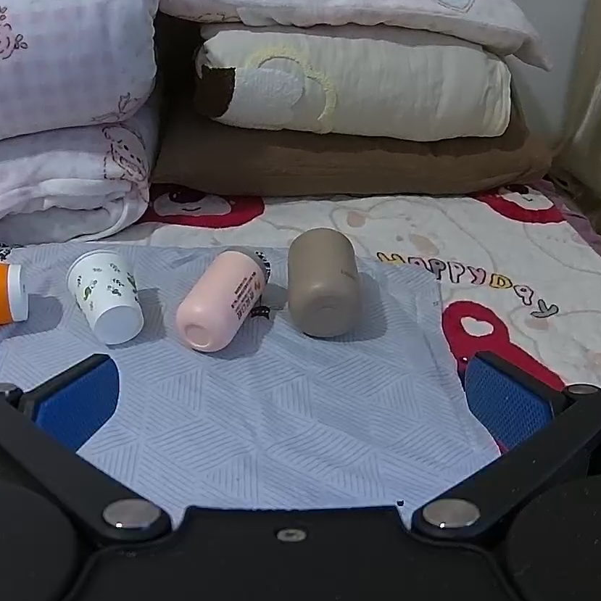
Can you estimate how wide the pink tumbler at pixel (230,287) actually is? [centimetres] 6.1
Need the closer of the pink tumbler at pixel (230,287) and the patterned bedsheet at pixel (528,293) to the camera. pink tumbler
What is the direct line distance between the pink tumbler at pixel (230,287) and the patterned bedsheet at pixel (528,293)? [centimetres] 42.1
